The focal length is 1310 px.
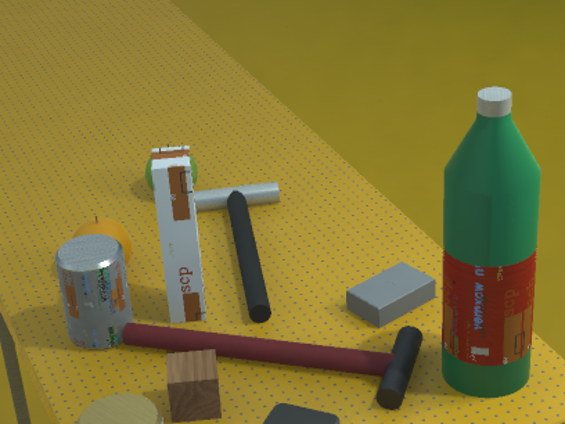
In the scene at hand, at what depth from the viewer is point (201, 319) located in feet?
4.795

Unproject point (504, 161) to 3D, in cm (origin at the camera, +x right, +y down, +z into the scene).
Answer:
(19.9, -4.5, 120.1)

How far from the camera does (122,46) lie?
2.172 meters

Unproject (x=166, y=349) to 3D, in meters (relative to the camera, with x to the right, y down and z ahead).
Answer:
(-0.125, 0.150, 1.412)

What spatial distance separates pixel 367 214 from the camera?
164.7 centimetres

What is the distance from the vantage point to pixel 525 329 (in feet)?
4.242

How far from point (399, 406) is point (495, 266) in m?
0.176

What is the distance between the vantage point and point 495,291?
1254mm

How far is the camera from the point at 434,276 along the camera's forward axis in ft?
4.970

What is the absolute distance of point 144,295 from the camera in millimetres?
1515

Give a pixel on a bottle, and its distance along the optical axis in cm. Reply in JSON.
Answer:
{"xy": [489, 254], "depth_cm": 123.3}

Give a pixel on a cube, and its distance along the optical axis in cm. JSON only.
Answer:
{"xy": [193, 385], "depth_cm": 128.7}

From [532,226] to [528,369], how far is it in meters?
0.171

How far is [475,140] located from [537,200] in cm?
8.5

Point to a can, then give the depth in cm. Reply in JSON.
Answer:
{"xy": [94, 290], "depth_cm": 138.1}

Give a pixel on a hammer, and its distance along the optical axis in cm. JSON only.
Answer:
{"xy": [244, 236], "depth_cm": 156.8}

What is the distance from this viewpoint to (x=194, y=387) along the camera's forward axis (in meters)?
1.288
